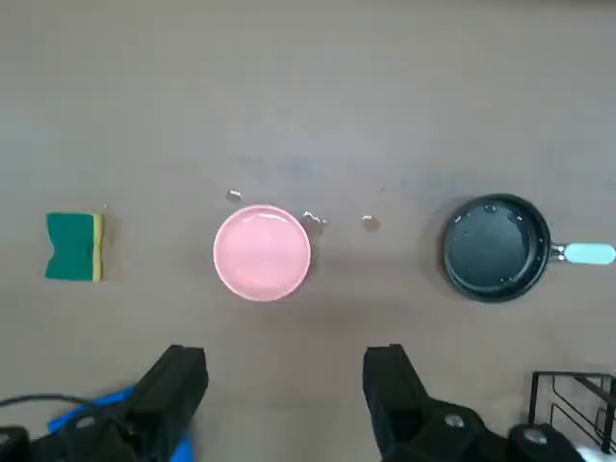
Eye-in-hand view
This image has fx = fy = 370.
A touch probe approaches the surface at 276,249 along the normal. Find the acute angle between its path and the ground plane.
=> 88 degrees.
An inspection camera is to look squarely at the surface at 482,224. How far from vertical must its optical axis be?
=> 1 degree.
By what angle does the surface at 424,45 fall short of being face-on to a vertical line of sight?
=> 0 degrees.
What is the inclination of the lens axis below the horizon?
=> 84 degrees.
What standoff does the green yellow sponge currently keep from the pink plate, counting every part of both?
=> 179 millimeters.
